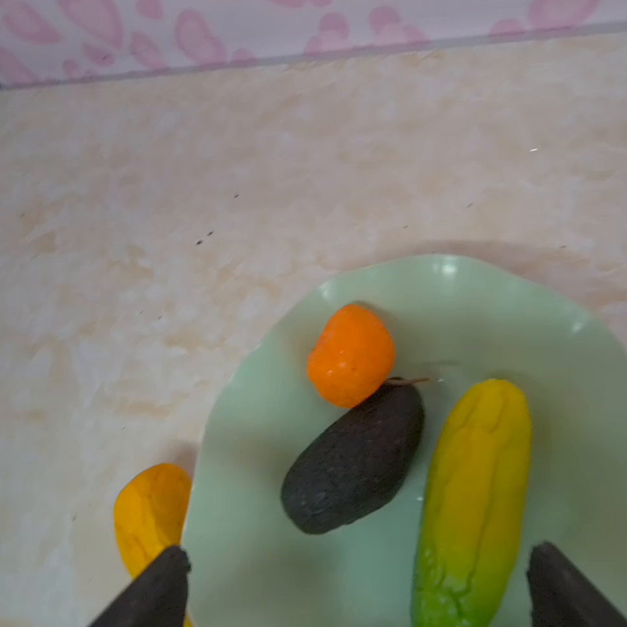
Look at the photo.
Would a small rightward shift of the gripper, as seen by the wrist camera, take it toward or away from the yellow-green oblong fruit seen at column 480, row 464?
toward
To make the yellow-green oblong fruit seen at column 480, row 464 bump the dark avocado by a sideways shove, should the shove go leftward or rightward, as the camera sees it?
leftward
